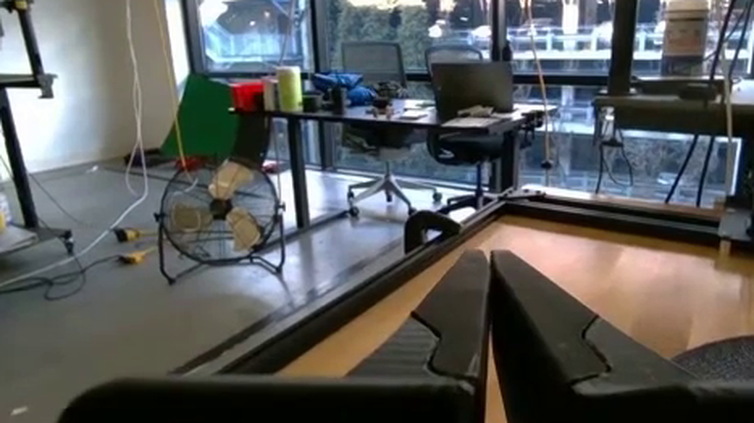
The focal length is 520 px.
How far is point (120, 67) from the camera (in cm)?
401.6
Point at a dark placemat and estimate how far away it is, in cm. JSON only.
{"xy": [735, 359], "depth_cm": 42.4}
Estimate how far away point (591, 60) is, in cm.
330.9
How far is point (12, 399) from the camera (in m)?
1.565
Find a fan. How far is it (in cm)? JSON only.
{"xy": [218, 217], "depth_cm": 235.9}
